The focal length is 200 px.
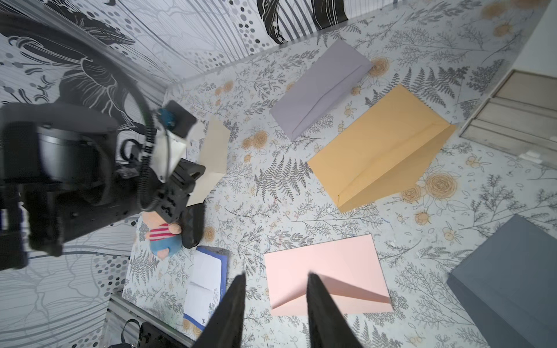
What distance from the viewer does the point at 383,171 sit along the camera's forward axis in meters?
0.347

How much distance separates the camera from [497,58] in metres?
0.303

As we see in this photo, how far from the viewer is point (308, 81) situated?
459 millimetres

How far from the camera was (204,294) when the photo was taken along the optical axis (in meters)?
0.478

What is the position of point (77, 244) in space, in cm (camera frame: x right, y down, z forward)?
(-60.6, 20.1, 59.3)

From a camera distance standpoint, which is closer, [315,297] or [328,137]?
[315,297]

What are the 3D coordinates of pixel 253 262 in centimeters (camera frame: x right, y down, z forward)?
(-5.1, 18.4, 43.6)

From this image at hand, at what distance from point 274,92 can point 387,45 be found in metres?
0.257

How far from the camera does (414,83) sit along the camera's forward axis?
1.156 feet

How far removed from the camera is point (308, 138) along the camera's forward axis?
0.431m

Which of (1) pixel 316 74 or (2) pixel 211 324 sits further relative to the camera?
(1) pixel 316 74

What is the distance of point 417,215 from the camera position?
312mm

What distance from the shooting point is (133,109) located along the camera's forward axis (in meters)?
0.726

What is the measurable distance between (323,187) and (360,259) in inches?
5.33

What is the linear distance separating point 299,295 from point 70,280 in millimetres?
696

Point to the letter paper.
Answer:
[212, 156]

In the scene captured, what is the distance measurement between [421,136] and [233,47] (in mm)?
540

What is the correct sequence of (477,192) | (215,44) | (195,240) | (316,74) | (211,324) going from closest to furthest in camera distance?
(211,324) < (477,192) < (316,74) < (195,240) < (215,44)
